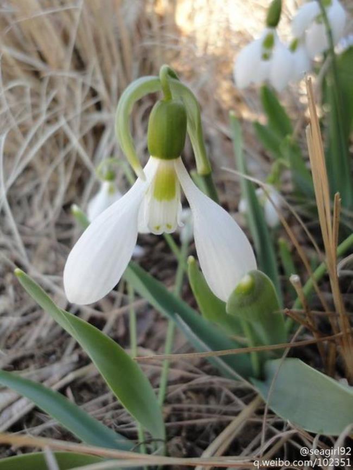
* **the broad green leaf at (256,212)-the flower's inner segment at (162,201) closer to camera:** flower's inner segment
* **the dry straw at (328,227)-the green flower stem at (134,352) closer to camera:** dry straw
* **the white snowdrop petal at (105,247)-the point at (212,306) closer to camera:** white snowdrop petal at (105,247)
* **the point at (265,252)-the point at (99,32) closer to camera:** point at (265,252)
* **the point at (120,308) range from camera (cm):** 19.9
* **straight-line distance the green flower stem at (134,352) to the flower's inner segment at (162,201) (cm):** 5.5
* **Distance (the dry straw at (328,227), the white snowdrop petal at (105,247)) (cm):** 3.9
